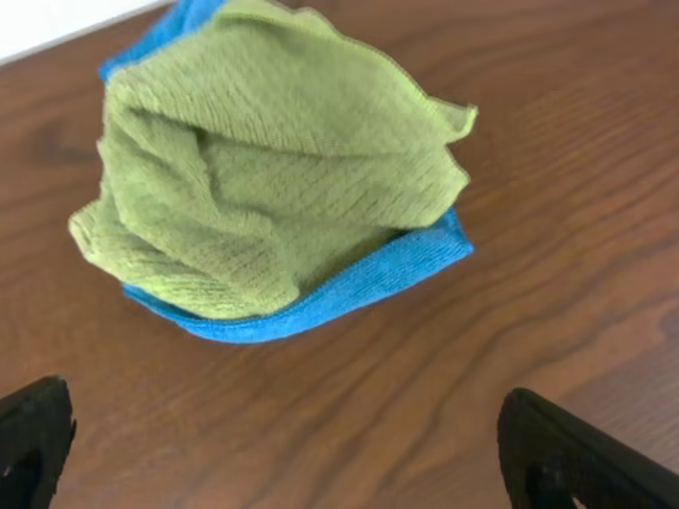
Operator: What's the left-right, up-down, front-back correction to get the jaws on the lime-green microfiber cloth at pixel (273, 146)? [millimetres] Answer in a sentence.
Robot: Your fingertips get to the lime-green microfiber cloth if you move the hand 6 millimeters to the left, 21 millimeters up and 174 millimeters forward.
